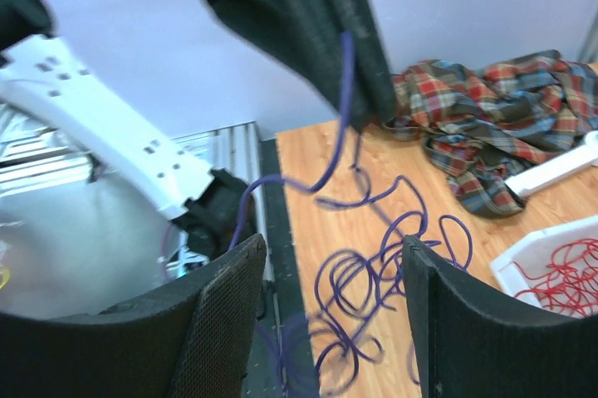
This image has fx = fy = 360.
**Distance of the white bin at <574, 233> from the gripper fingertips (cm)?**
The fingertips are 37.4 cm from the white bin at <574, 233>.

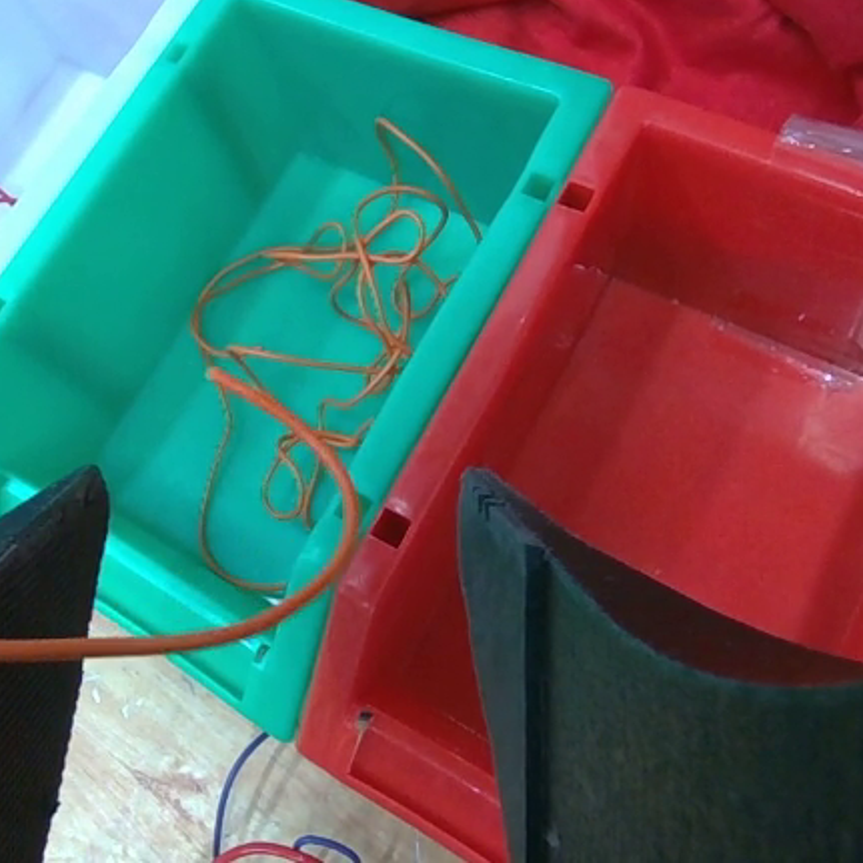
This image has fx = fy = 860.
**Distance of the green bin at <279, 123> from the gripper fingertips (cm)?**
The fingertips are 17.8 cm from the green bin at <279, 123>.

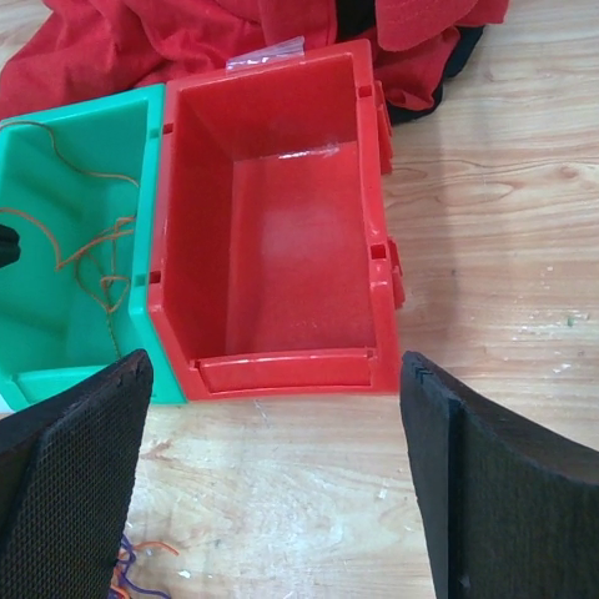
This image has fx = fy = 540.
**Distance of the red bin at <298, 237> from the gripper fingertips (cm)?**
The fingertips are 20.1 cm from the red bin at <298, 237>.

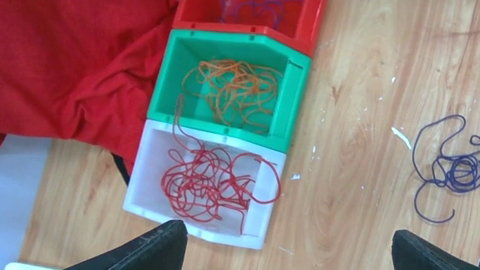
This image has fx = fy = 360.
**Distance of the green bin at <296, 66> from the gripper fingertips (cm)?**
The fingertips are 32.7 cm from the green bin at <296, 66>.

